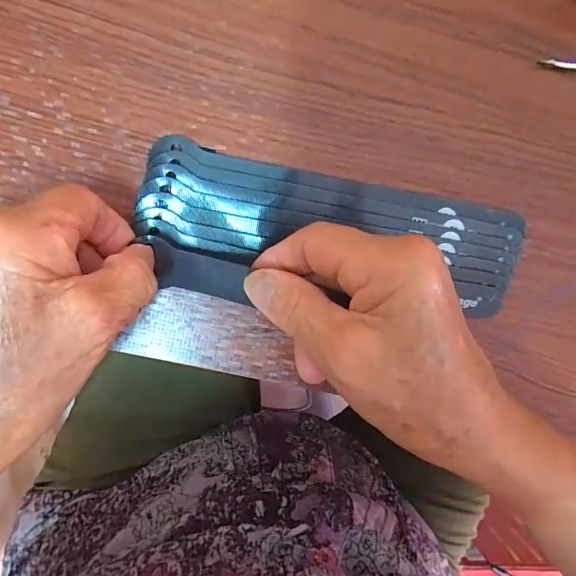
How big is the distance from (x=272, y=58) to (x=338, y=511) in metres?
0.250

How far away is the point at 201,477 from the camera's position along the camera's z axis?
0.895ft

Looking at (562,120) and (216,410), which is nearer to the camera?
(562,120)

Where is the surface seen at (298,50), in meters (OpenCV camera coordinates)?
(0.005, -0.117, 0.204)

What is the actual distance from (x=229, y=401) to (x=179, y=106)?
227mm

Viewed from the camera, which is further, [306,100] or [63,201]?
[306,100]

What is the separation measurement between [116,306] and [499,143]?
21.1 cm

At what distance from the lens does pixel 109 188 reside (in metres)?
0.204

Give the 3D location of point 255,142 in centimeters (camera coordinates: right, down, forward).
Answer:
(-1.6, -7.3, 20.9)

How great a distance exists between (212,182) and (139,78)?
0.195 feet

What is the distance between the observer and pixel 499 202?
22.9cm

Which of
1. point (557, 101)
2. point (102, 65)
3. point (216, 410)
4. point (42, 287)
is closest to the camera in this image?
point (42, 287)

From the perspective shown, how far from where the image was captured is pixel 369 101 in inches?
8.27

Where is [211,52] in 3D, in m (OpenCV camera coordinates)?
(-0.037, -0.115, 0.202)

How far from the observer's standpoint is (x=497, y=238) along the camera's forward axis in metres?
0.227

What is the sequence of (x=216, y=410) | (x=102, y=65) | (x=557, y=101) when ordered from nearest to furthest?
(x=102, y=65) → (x=557, y=101) → (x=216, y=410)

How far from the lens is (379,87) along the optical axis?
0.688 feet

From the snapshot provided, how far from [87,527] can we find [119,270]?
0.206 metres

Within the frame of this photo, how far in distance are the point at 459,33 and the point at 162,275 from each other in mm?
196

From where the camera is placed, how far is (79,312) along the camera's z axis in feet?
0.474

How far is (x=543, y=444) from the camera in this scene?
0.160 meters

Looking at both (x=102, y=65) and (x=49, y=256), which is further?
(x=102, y=65)

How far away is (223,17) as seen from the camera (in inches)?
7.90
